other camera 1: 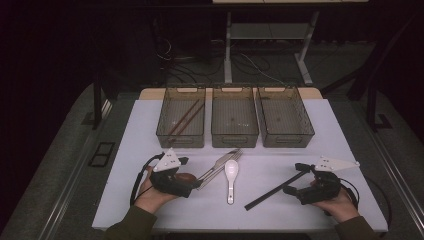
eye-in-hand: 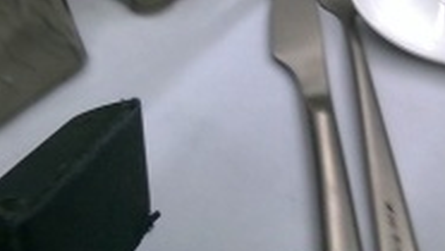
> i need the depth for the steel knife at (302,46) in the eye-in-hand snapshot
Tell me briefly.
I'd say 8.0 in.
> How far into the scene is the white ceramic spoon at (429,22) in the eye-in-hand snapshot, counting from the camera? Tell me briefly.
I'd estimate 7.7 in.
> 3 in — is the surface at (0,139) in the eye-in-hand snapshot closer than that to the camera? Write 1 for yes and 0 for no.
0
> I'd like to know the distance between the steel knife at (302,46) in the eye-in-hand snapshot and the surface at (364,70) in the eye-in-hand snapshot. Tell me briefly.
They're about 1.1 in apart.
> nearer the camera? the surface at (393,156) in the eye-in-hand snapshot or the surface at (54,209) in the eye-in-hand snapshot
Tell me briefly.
Looks like the surface at (54,209) in the eye-in-hand snapshot.
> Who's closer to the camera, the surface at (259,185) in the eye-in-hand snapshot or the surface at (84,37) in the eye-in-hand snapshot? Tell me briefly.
The surface at (259,185) in the eye-in-hand snapshot is closer.
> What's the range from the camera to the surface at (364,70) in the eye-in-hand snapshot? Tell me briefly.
Approximately 7.6 in.
